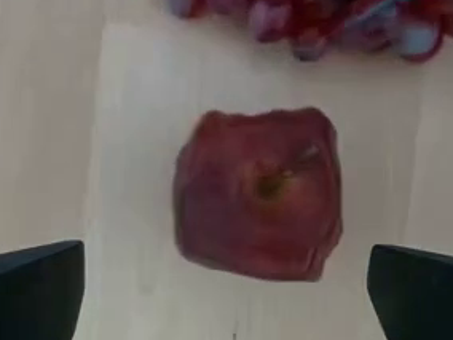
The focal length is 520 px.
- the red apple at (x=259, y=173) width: 5.0 centimetres.
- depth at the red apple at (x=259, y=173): 15.4 centimetres.
